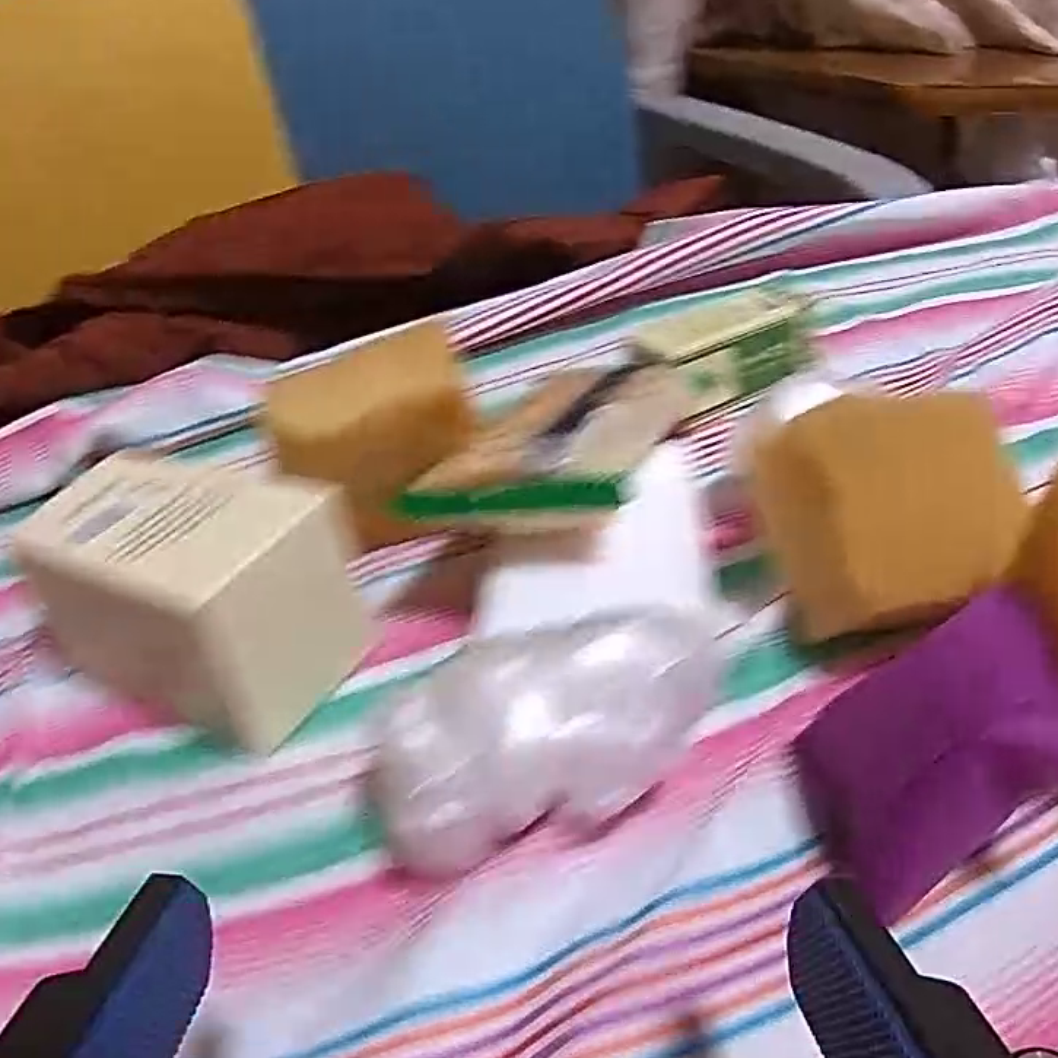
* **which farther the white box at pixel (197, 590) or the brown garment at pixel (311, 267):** the brown garment
